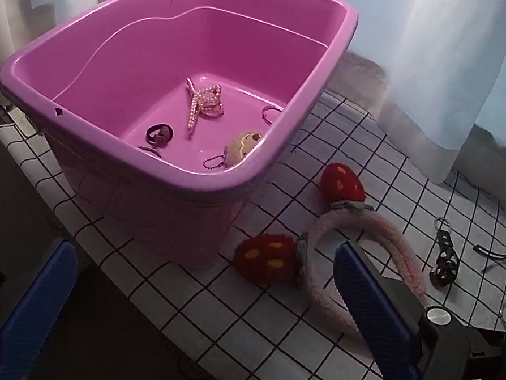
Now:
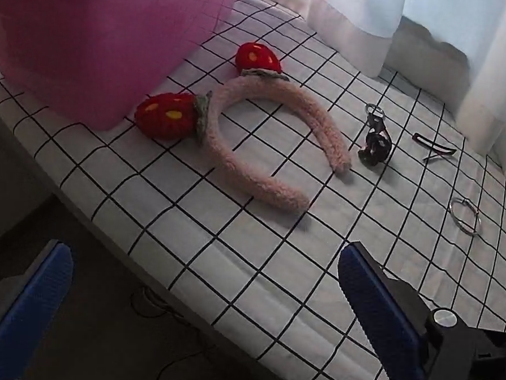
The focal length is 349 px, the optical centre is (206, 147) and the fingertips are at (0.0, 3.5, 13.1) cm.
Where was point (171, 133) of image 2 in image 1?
[272, 279]
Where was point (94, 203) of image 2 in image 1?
[199, 349]
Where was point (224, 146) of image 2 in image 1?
[324, 294]
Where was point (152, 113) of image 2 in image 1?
[254, 260]
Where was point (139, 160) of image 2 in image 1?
[239, 303]
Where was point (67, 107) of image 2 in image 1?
[158, 244]
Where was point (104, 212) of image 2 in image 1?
[210, 357]
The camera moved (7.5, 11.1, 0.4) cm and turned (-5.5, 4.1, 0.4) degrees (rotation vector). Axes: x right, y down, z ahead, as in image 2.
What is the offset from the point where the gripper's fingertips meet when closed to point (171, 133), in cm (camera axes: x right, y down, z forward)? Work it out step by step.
In image 1: (272, 279)
Lens distortion: too large to triangulate
Depth by eye ≈ 32.8 cm
Right of the camera = (x - centre x) × depth / focal length = (171 - 206) × 32.8 / 349 = -3.3 cm
Down from the camera = (y - centre y) × depth / focal length = (133 - 147) × 32.8 / 349 = -1.3 cm
From the fingertips = (right, down, depth) - fingertips = (-3.3, -1.3, 32.8) - (0.0, 3.5, 13.1) = (-3.3, -4.8, 19.7) cm
Is that point where the fingertips would close? no
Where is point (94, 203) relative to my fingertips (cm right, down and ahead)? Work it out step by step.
In image 1: (199, 349)
Lens distortion: too large to triangulate
Depth by eye ≈ 30.1 cm
Right of the camera ≈ -10.2 cm
Down from the camera ≈ 5.1 cm
From the fingertips = (right, down, depth) - fingertips = (-10.2, 5.1, 30.1) - (0.0, 3.5, 13.1) = (-10.2, 1.6, 17.0) cm
Is that point where the fingertips would close? no
